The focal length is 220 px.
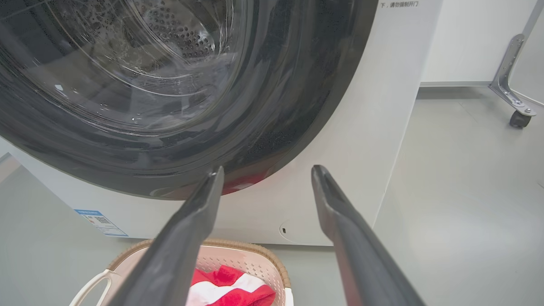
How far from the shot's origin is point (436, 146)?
25.81 inches

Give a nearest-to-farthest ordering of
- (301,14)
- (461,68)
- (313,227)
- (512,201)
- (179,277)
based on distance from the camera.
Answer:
(179,277) → (301,14) → (313,227) → (512,201) → (461,68)

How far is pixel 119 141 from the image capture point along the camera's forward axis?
29.2 centimetres

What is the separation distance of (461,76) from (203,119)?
2.910 ft

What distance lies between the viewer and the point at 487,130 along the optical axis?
67.9 centimetres

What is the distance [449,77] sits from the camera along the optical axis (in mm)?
745

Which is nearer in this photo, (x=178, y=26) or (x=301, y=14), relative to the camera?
(x=301, y=14)

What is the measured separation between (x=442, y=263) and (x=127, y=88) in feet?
1.974

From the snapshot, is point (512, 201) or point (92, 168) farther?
point (512, 201)

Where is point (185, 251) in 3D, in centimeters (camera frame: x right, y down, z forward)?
(-2.7, 3.1, 6.8)

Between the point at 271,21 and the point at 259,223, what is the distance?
306 millimetres

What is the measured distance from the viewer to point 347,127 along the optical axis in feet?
0.826

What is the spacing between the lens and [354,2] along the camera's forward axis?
16.7cm

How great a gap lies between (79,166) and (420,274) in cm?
59.5

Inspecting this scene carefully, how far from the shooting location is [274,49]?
0.206 metres

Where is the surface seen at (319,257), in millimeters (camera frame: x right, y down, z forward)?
(100, 218, 451)

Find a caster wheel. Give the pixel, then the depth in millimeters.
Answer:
[518,118], 645 millimeters

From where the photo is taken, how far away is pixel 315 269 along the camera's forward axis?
17.06 inches
